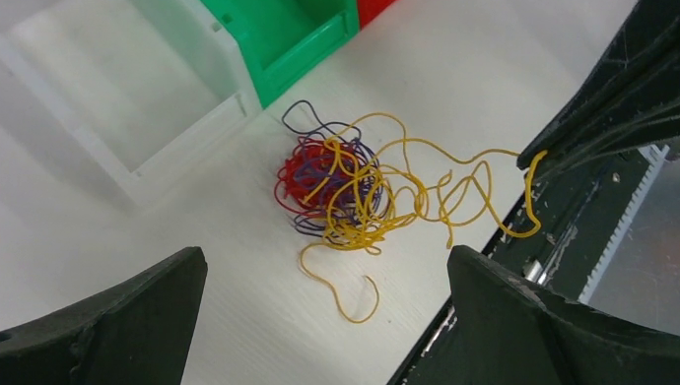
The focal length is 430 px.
- Estimate how far the surface at (329, 127) lies from the surface at (247, 96) in the physical scene.
- The surface at (247, 96) and the surface at (329, 127) are 9.3 cm apart.
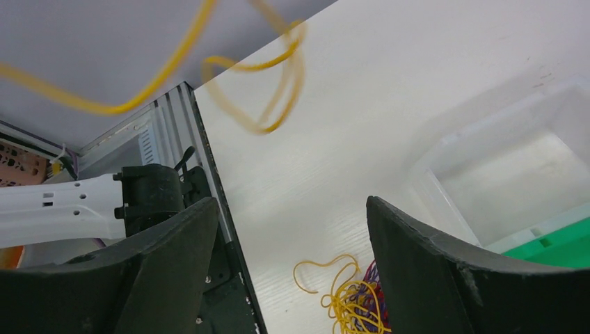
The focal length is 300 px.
- Estimate how far the surface at (86, 62) lies from the surface at (143, 138) in the physical scene.
- The surface at (143, 138) and the surface at (86, 62) are 15.9 cm apart.
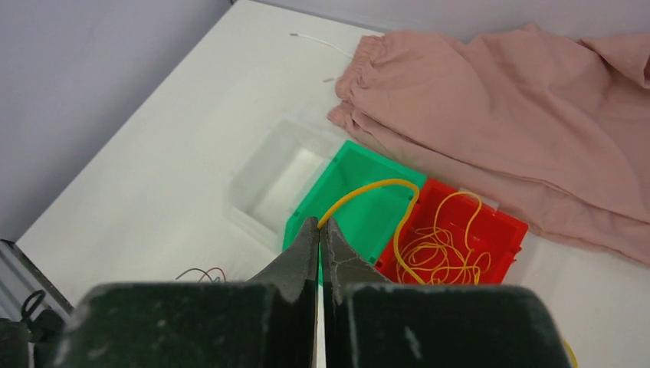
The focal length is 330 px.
- Estimate how far the surface at (549, 125) lies from the surface at (68, 248) in the physical scene.
- The surface at (68, 248) and the surface at (549, 125) are 80.4 cm apart.
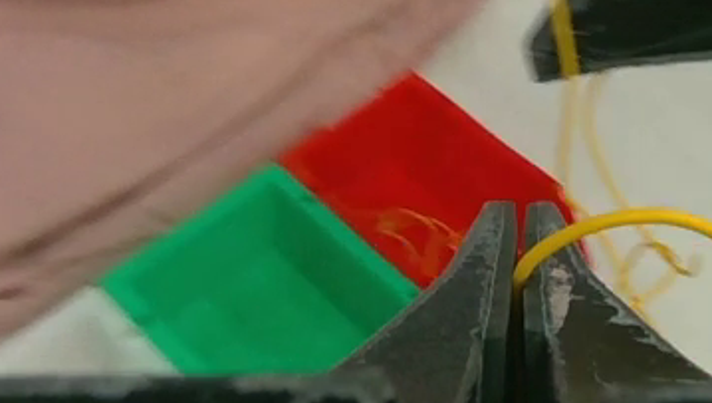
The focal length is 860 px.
- Estimate how far the surface at (213, 197) lies from the surface at (292, 211) in the physical scene.
- The surface at (292, 211) and the surface at (213, 197) are 7.6 cm apart.
